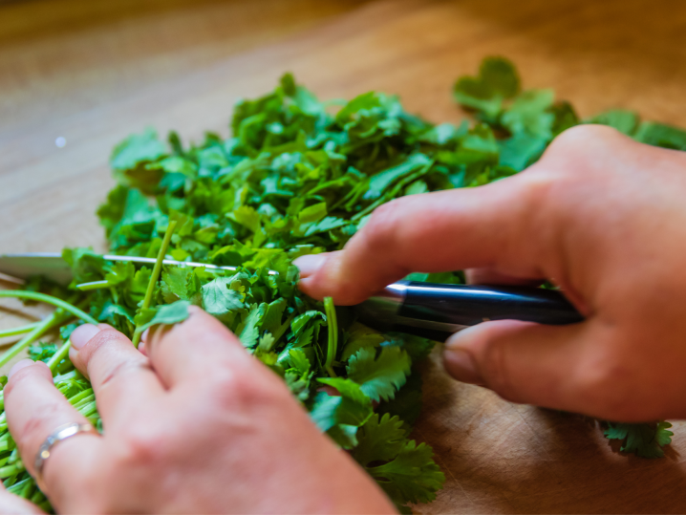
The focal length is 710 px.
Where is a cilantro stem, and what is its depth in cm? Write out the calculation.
Position in the image: (155, 277)
Edges: (134, 346), (174, 220)
Span in pixels = sqrt((174 - 134)^2 + (346 - 220)^2) = 132 px
Physical span: about 4.5 cm
Distance = focal length * physical span / span in pixels = 710 * 4.5 / 132 = 24.2 cm
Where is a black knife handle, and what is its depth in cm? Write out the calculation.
Position in the image: (460, 308)
Edges: (357, 310), (571, 306)
Span in pixels = sqrt((571 - 357)^2 + (310 - 306)^2) = 214 px
Physical span: about 6.8 cm
Distance = focal length * physical span / span in pixels = 710 * 6.8 / 214 = 22.6 cm
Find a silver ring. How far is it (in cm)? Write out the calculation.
Position in the image: (54, 440)
Edges: (33, 465), (87, 423)
Span in pixels = sqrt((87 - 33)^2 + (465 - 423)^2) = 68 px
Physical span: about 1.9 cm
Distance = focal length * physical span / span in pixels = 710 * 1.9 / 68 = 19.8 cm
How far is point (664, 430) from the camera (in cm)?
24.1
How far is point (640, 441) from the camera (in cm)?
24.0
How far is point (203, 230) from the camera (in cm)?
28.0
